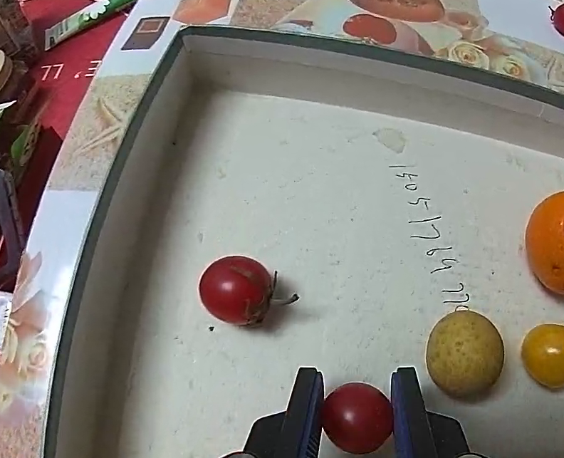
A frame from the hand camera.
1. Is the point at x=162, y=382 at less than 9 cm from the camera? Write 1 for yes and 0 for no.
0
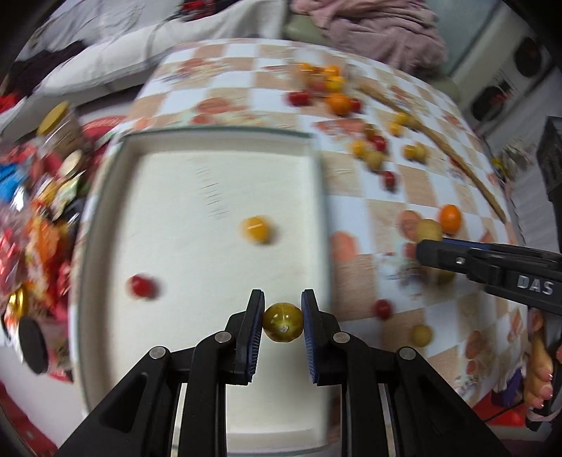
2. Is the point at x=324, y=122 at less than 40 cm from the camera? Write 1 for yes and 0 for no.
1
